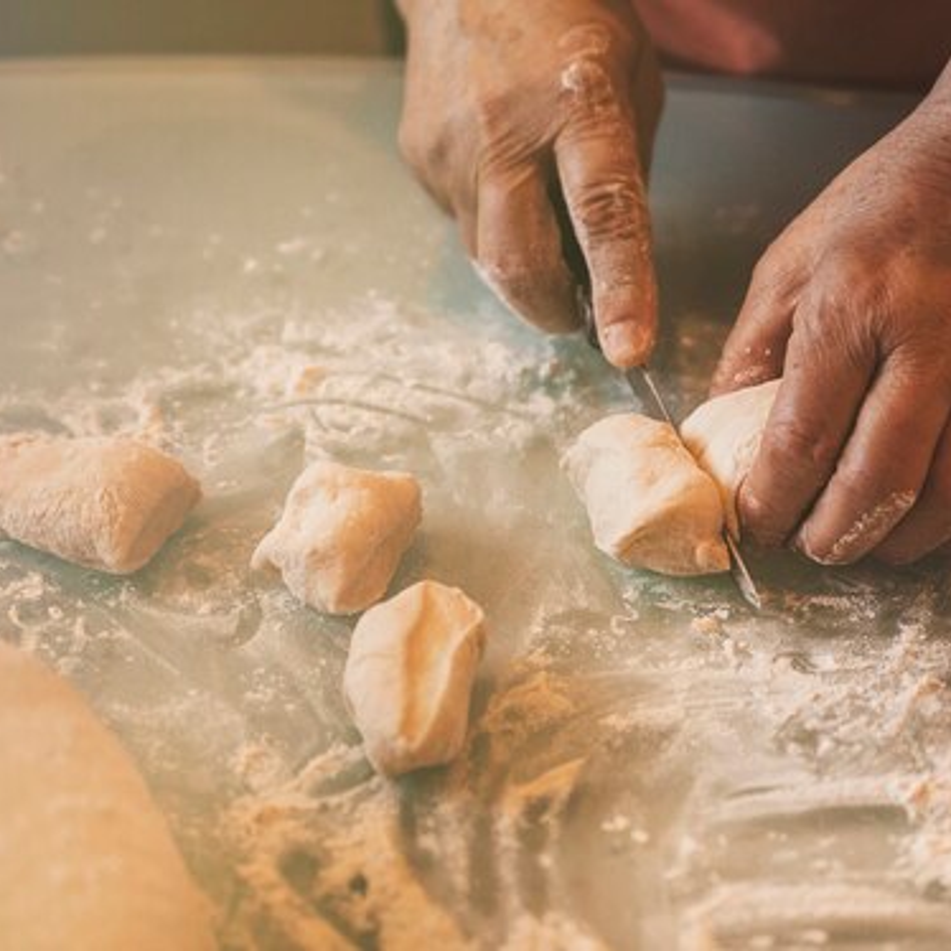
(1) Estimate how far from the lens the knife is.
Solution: around 74.7 cm
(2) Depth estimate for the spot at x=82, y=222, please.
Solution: around 85.5 cm
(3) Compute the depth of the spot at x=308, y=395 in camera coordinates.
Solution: around 76.4 cm
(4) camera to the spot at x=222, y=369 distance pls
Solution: around 77.6 cm
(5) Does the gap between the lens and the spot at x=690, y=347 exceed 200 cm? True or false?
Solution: false
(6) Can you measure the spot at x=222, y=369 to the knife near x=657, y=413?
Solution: around 16.2 cm
